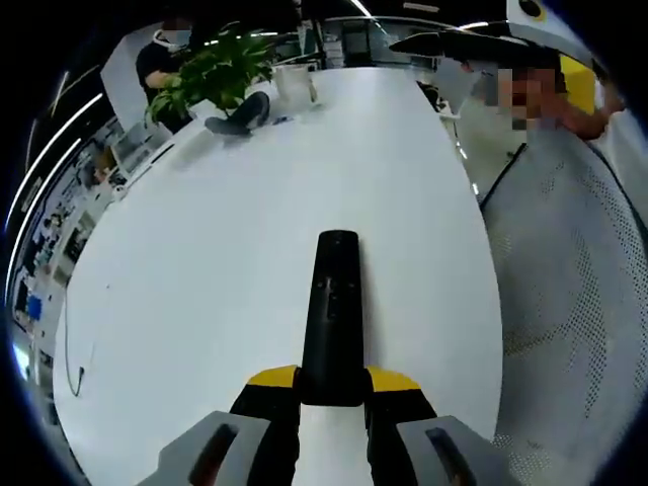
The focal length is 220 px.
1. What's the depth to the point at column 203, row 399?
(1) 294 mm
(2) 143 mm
2
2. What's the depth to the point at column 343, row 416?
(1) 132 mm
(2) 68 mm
1
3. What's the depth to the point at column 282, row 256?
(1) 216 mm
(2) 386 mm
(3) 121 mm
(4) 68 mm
1
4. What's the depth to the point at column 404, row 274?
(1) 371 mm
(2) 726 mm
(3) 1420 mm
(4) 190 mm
4
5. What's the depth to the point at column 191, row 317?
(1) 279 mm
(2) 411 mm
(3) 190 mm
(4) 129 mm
3
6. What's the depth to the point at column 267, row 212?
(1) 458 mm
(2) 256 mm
2
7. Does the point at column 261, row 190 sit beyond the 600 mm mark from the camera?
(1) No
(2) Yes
1
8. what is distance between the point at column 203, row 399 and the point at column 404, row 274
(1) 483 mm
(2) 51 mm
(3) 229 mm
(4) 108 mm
3
